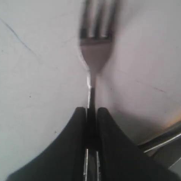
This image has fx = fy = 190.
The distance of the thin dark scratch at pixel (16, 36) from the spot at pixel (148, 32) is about 9 centimeters.
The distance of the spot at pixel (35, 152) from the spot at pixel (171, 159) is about 10 centimeters.
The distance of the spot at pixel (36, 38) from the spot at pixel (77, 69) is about 4 centimeters.
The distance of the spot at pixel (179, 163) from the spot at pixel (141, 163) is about 8 centimeters.
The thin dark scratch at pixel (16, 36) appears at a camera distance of 13 centimeters.
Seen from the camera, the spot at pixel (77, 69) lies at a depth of 13 centimeters.
